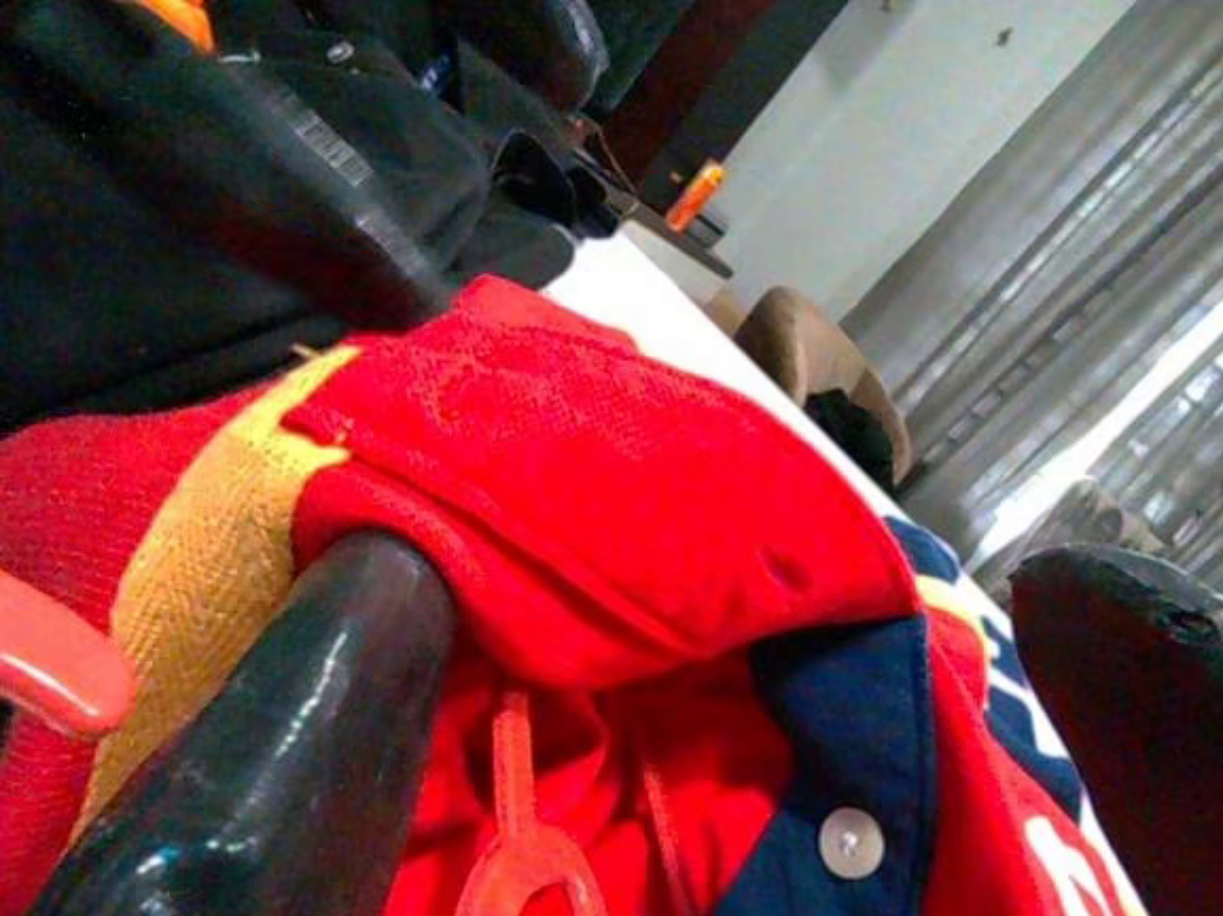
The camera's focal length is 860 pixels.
The white button seen at (851,836) lies at roughly 14.7 centimetres from the camera.
The estimated width of the white button seen at (851,836) is 1.1 centimetres.
